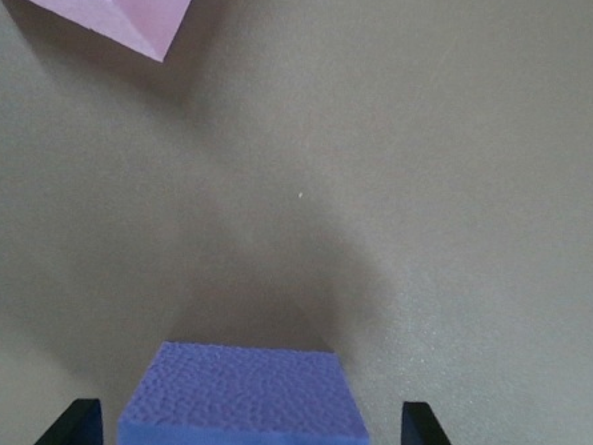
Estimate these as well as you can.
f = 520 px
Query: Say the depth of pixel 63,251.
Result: Around 170 millimetres.
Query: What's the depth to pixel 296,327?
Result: I'd estimate 178 millimetres.
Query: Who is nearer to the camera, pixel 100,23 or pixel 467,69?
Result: The closer one is pixel 100,23.
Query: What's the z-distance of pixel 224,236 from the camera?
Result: Roughly 173 millimetres.
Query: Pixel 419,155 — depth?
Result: Estimated at 175 millimetres.
